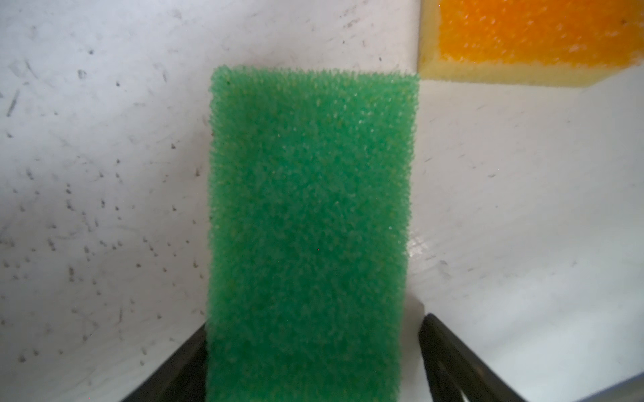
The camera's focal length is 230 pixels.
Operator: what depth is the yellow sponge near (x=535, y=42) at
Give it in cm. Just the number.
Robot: 7.4
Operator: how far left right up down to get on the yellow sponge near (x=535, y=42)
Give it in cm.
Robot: right: 7.0; up: 9.7
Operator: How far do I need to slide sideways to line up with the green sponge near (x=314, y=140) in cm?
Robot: left: 0.2
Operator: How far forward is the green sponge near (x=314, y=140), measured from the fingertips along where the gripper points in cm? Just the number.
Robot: 1.3
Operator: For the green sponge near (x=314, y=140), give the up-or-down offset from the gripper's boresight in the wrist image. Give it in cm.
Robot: up: 7.0
